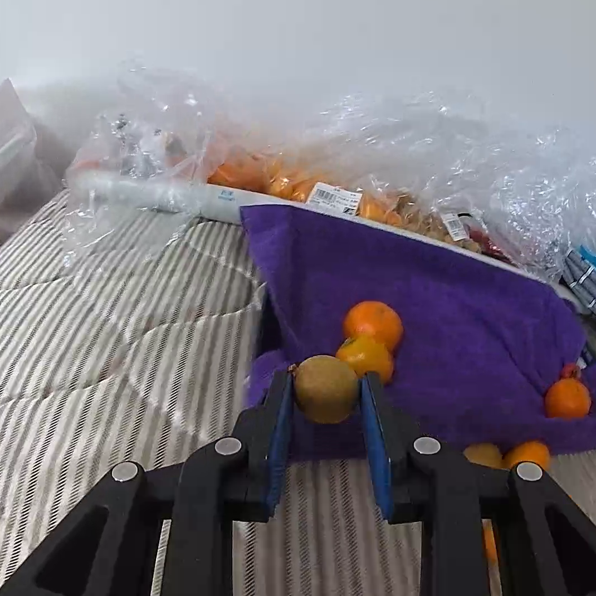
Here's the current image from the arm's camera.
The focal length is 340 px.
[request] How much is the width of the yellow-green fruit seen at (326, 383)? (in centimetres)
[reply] 2.2 centimeters
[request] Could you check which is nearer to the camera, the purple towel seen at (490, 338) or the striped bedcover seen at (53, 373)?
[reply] the striped bedcover
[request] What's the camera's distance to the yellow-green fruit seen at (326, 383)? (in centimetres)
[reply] 11.4 centimeters
